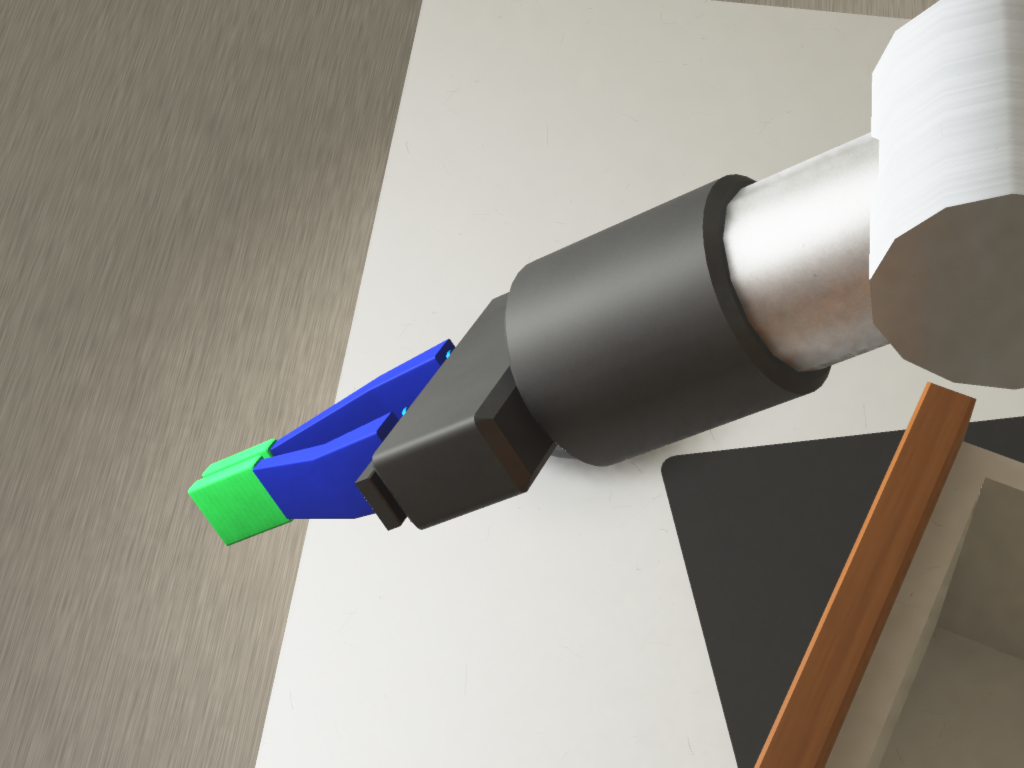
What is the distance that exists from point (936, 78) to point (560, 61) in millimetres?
755

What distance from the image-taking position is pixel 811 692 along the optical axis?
1.428 ft

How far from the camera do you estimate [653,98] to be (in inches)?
49.09

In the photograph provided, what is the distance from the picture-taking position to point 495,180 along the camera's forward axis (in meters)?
1.199

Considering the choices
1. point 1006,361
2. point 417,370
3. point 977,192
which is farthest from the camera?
point 417,370

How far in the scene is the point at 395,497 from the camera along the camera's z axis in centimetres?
60.5

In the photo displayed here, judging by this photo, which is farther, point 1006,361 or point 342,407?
point 342,407

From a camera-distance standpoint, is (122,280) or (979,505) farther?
(122,280)

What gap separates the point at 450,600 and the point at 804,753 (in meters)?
0.596

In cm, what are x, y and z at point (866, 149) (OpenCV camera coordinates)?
(9.1, -6.0, 54.0)

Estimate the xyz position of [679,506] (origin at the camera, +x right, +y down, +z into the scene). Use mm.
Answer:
(84, 62, 1054)

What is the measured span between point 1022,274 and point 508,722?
20.31 inches

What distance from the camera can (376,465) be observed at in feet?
1.973

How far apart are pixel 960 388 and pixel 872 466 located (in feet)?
0.247

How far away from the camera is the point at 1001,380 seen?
0.537m

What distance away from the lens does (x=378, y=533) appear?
103.9 centimetres

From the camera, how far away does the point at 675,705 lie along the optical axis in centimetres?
98.1

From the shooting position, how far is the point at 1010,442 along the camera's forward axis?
1086mm

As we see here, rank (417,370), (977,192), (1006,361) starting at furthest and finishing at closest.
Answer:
(417,370) → (1006,361) → (977,192)

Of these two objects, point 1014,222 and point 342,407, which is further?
point 342,407

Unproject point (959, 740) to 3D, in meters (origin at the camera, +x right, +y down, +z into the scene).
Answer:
(0.111, 0.088, 0.519)

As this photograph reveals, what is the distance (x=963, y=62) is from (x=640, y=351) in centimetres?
11.5

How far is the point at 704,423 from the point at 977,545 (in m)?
0.099
